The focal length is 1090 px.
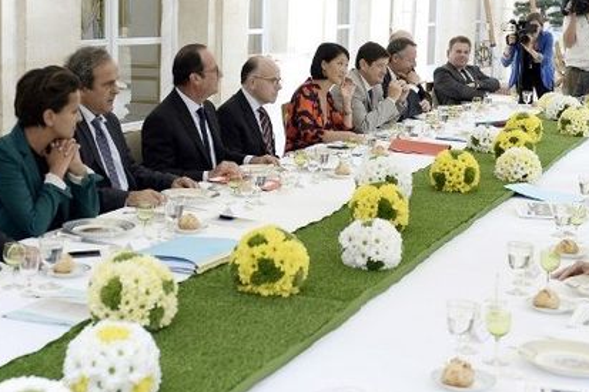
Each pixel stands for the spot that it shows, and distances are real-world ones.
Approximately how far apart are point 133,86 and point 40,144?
4616 millimetres

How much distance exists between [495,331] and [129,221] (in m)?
1.78

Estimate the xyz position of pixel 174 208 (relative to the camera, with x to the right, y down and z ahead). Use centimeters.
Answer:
(-42, 4, 378)

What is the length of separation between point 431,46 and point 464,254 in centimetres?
1313

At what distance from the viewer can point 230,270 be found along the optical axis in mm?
3015

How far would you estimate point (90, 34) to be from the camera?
769 cm

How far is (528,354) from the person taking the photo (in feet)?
8.21

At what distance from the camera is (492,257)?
3.63m

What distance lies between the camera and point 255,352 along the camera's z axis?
246 centimetres

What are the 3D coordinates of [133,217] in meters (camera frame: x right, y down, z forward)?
(-0.59, 0.08, 3.99)

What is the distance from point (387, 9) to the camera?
13.9 meters

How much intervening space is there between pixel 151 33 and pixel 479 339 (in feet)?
21.0

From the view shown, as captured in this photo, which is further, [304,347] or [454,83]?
[454,83]

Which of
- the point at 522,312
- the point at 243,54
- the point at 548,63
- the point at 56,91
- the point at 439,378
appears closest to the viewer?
the point at 439,378

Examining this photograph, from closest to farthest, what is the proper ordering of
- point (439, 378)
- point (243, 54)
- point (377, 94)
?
point (439, 378)
point (377, 94)
point (243, 54)

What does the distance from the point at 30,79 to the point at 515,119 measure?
321 cm

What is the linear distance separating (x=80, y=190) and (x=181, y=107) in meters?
1.46

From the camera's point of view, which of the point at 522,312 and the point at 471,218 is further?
the point at 471,218

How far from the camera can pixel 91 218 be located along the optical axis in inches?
155

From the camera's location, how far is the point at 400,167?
429 centimetres

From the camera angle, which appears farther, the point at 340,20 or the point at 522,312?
the point at 340,20

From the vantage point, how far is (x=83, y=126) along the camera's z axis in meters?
4.76

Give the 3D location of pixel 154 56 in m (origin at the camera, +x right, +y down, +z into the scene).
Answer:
(-1.10, -1.10, 8.62)
